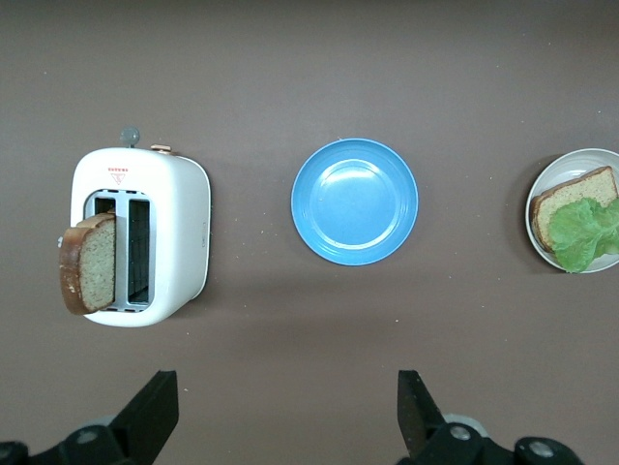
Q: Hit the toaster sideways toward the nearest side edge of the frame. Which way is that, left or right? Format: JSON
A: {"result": "left"}
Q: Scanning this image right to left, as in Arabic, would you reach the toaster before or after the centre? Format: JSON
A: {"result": "after"}
